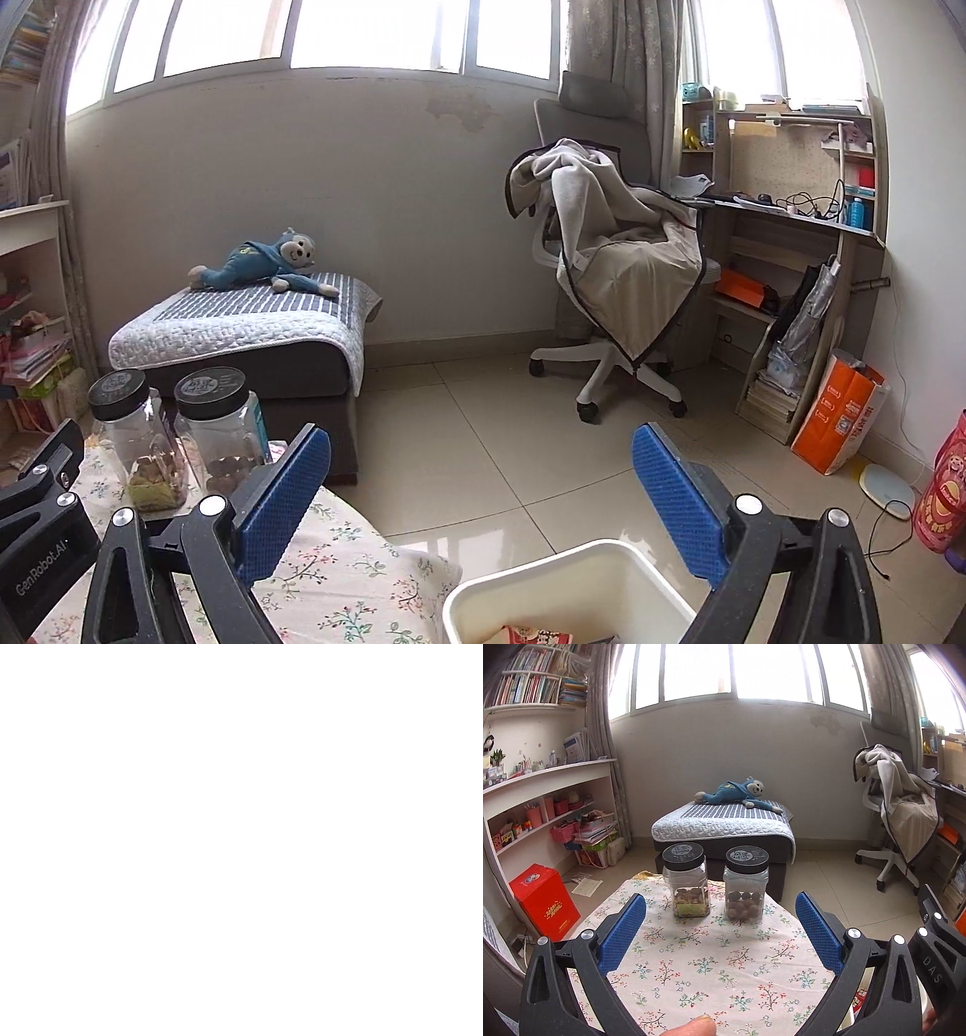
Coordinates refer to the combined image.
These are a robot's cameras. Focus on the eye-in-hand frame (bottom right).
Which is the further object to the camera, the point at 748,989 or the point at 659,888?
the point at 659,888

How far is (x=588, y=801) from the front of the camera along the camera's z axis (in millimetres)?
1135

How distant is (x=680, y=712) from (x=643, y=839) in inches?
39.12

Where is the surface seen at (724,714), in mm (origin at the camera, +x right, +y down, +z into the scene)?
(23, -824, 983)

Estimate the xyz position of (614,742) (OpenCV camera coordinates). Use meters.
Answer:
(-0.818, -0.778, 1.107)

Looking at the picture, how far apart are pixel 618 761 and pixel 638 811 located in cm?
44.0

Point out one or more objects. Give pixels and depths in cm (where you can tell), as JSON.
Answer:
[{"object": "red box", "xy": [544, 901]}, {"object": "floral tablecloth", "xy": [718, 970], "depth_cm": 29.6}, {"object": "quilted ottoman", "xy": [724, 831], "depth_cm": 66.2}]

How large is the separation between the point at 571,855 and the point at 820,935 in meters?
1.634

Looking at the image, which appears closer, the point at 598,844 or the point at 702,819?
the point at 702,819

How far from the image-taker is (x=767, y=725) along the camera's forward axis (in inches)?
38.58

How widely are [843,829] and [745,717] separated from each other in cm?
105.6

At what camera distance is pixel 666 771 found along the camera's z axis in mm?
1179

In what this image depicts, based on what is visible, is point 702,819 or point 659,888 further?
point 702,819

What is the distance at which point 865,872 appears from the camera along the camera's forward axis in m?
0.929

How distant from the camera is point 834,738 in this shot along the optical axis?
0.931 metres

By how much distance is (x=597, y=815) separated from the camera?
1052mm

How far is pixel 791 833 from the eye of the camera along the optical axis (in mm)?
645

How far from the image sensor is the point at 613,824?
1190mm
